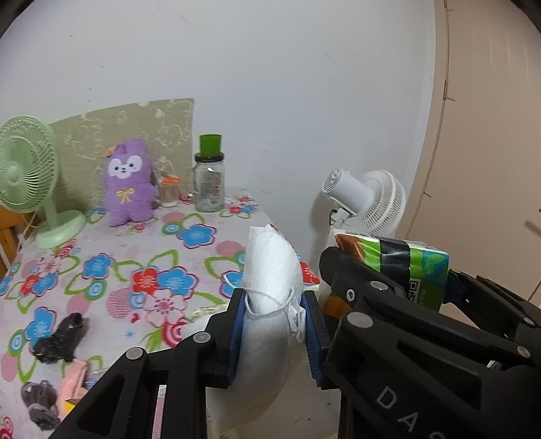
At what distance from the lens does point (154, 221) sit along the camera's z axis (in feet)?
1.606

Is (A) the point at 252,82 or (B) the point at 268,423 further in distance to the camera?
(A) the point at 252,82

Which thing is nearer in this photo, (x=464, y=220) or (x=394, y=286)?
(x=394, y=286)

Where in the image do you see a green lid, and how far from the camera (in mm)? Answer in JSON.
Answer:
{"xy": [210, 144], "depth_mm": 486}

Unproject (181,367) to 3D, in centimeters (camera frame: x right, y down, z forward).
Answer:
(-2.7, 4.5, 5.4)

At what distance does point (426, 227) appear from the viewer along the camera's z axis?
3.140 ft

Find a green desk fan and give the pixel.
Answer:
(27,172)

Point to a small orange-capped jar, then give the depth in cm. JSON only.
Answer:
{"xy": [169, 190], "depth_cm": 54.2}

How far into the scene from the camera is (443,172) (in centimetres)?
82.4

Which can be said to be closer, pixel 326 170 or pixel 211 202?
pixel 211 202

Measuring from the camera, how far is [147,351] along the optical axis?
21.8 centimetres

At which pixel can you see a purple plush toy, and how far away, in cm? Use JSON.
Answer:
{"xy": [128, 183], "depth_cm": 45.1}

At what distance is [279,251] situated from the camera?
0.112 m

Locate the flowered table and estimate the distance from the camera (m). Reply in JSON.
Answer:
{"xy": [130, 271], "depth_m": 0.338}

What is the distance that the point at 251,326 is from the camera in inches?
3.63

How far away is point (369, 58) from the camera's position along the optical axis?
63.7 cm

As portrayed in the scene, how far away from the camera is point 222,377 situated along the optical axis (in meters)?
0.058

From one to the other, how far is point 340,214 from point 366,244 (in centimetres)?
65.2

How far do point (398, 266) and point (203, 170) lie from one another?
1.581 ft

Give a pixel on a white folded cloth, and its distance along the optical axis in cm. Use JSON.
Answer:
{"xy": [269, 275], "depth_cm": 10.3}

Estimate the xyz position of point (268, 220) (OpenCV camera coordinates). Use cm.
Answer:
(-0.4, 0.2, 54.5)

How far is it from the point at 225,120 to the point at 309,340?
63.0 centimetres

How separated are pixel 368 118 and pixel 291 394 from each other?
0.907 meters
